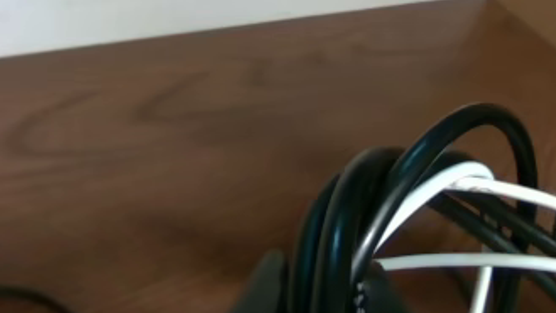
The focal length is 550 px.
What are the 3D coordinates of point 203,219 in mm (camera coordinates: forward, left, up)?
(442, 57, -48)

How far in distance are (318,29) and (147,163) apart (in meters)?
0.318

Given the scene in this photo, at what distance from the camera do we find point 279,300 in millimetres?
84

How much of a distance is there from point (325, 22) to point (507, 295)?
607 millimetres

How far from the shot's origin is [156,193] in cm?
44.7

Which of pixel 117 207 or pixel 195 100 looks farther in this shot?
pixel 195 100

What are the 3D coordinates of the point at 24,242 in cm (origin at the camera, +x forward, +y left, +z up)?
(39.1, 17.0, -5.7)

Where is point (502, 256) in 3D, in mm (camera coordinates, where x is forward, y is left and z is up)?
(123, -51, -22)

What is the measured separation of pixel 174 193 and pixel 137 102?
0.109 metres

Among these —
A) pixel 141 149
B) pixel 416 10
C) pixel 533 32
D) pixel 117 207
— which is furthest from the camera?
pixel 533 32

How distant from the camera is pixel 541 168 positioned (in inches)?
24.12

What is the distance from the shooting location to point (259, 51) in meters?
0.619

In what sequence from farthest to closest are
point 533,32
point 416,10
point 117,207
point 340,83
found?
point 533,32 → point 416,10 → point 340,83 → point 117,207

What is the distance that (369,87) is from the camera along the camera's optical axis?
24.87 inches

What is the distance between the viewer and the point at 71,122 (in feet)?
1.556

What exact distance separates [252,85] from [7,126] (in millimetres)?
229

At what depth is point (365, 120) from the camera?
22.98 inches

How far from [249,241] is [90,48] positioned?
0.842 ft

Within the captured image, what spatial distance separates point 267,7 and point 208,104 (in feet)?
0.576

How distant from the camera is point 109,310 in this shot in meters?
0.374

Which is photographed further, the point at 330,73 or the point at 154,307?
the point at 330,73

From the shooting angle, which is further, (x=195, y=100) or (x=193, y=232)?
(x=195, y=100)

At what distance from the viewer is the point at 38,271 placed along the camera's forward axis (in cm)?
38.0
